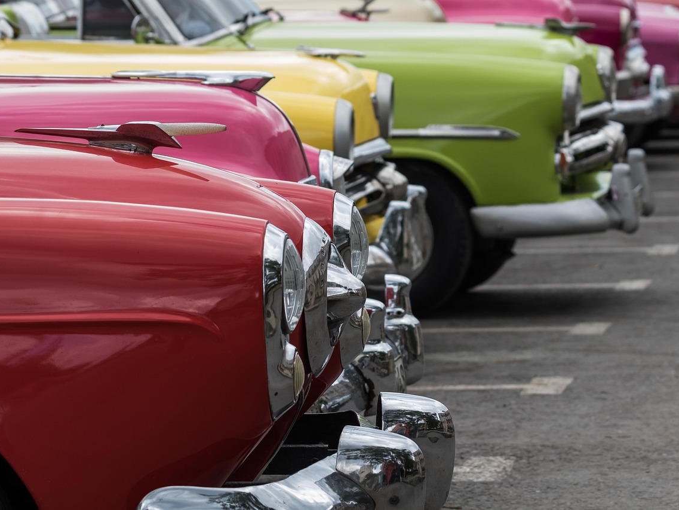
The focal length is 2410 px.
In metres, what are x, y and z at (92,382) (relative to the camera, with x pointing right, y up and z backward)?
(-0.44, -0.23, -4.31)

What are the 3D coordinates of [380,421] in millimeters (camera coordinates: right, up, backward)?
(90, -371, -5371)

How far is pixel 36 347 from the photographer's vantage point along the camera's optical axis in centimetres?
429

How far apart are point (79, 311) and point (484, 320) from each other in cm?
894

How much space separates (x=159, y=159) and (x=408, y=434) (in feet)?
2.71

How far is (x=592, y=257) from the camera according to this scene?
1704 centimetres

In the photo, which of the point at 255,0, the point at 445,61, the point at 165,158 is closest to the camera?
the point at 165,158

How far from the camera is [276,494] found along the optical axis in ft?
14.1

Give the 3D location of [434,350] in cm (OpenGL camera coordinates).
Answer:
(46, -47, -1174)

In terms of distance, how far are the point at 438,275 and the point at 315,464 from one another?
8.53m

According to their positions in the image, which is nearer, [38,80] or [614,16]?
[38,80]

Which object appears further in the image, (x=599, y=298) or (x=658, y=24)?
(x=658, y=24)

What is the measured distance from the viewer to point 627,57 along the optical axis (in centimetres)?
2090

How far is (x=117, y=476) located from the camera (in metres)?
4.40

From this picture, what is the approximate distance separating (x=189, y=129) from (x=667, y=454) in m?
3.17

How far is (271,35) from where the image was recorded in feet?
44.0

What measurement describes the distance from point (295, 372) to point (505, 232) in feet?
27.2

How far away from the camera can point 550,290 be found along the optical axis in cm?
1484

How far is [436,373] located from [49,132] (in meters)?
5.41

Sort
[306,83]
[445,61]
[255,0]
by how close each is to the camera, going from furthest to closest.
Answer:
[255,0] → [445,61] → [306,83]

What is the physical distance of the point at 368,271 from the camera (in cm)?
930

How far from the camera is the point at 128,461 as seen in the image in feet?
14.4

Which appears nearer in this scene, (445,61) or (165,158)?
(165,158)
